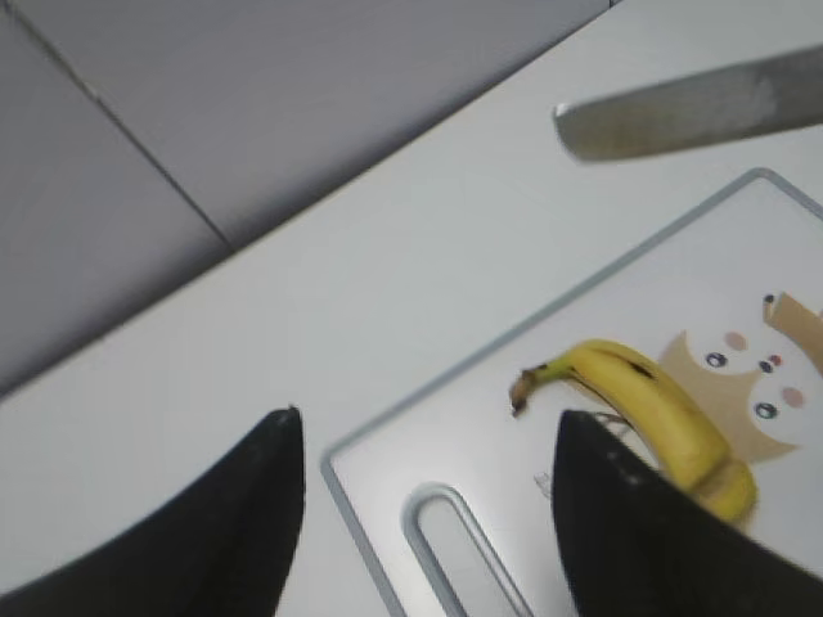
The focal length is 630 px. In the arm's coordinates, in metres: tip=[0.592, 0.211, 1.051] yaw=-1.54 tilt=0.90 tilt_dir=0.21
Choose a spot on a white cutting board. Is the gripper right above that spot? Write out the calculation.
White cutting board: pixel (698, 282)
Spot straight below the gripper: (525, 590)
Gap right in the picture ≈ 0.126 m
Gap up in the picture ≈ 0.180 m
Picture right, in the arm's axes = (cos(yaw), sin(yaw)) = (cos(-1.54), sin(-1.54)) = (0.031, -1.000)
Picture up, in the arm's axes = (-sin(yaw), cos(yaw)) = (1.000, 0.031)
Move = gap right × picture right + gap up × picture up = 0.126 × (0.031, -1.000) + 0.180 × (1.000, 0.031) = (0.184, -0.120) m
Goal = tip + move = (0.592, 0.211) + (0.184, -0.120) = (0.776, 0.091) m
Length of the move = √(0.184² + (-0.120)²) = 0.220 m
Lined up (within 0.02 m)? 0.220 ≥ 0.02, so no
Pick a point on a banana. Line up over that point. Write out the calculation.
Banana: pixel (689, 449)
Spot straight below the gripper: (525, 590)
Gap right in the picture ≈ 0.093 m
Gap up in the picture ≈ 0.064 m
Picture right, in the arm's axes = (cos(yaw), sin(yaw)) = (cos(-1.54), sin(-1.54)) = (0.031, -1.000)
Picture up, in the arm's axes = (-sin(yaw), cos(yaw)) = (1.000, 0.031)
Move = gap right × picture right + gap up × picture up = 0.093 × (0.031, -1.000) + 0.064 × (1.000, 0.031) = (0.067, -0.091) m
Goal = tip + move = (0.592, 0.211) + (0.067, -0.091) = (0.659, 0.120) m
Length of the move = √(0.067² + (-0.091)²) = 0.113 m
Already lined up (within 0.02 m)? 0.113 ≥ 0.02, so no
